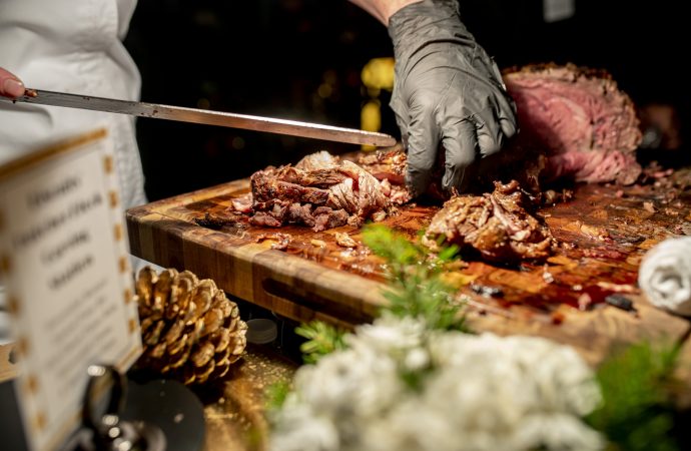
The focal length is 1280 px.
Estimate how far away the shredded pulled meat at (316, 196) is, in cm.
120.8
